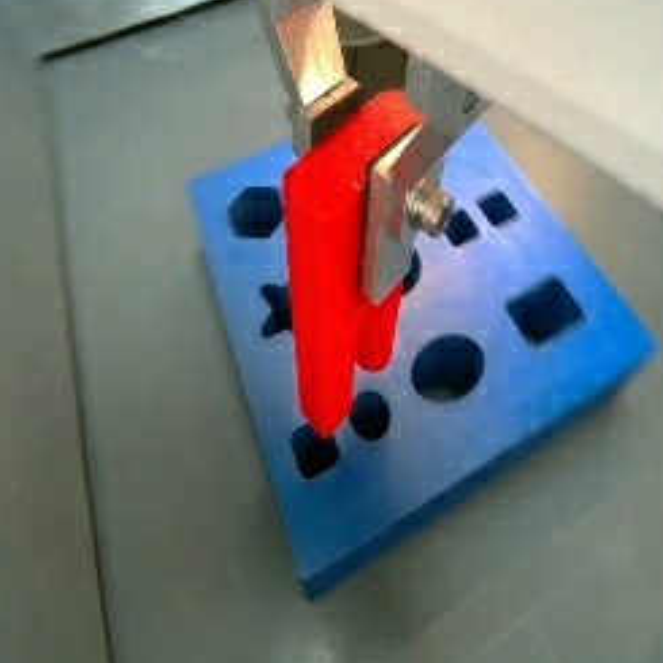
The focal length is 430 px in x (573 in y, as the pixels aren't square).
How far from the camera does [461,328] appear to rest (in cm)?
26.0

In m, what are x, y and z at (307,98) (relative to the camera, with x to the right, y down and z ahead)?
(-0.007, -0.051, 0.124)

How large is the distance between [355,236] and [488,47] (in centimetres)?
6.0

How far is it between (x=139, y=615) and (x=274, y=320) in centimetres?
15.2

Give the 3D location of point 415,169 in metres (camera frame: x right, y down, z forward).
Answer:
(0.022, -0.032, 0.110)

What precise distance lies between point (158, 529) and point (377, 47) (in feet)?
1.138

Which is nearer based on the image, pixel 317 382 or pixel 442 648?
pixel 317 382

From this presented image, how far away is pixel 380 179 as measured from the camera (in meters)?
0.112

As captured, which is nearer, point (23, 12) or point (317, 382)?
point (317, 382)

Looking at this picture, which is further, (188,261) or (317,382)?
(188,261)

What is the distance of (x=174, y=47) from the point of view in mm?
486

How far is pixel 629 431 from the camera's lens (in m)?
0.283

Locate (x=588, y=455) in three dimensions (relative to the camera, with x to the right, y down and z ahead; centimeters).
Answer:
(16.8, 6.1, 27.6)

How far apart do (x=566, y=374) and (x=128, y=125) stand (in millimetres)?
426

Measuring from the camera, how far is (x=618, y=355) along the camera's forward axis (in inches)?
9.84

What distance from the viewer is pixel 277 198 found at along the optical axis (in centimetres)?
31.8

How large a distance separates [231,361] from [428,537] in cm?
16.2

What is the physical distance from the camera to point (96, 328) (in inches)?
12.68

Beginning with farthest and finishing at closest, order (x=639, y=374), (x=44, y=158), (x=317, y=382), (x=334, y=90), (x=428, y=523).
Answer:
1. (x=44, y=158)
2. (x=639, y=374)
3. (x=428, y=523)
4. (x=317, y=382)
5. (x=334, y=90)

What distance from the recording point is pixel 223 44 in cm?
48.7

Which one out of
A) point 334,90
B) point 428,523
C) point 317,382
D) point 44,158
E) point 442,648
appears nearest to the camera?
point 334,90

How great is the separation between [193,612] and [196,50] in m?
0.445

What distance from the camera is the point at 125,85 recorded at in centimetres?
45.6
